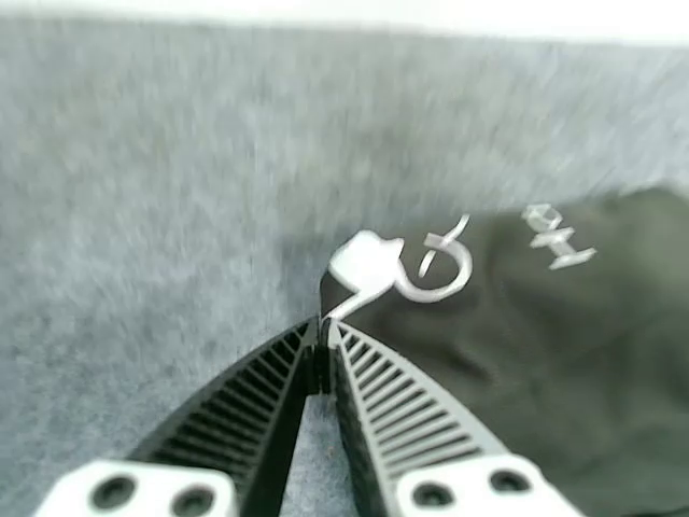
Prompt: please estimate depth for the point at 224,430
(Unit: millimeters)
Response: 88mm

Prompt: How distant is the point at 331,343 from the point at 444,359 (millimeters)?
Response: 61mm

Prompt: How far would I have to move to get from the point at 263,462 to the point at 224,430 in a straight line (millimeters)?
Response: 9mm

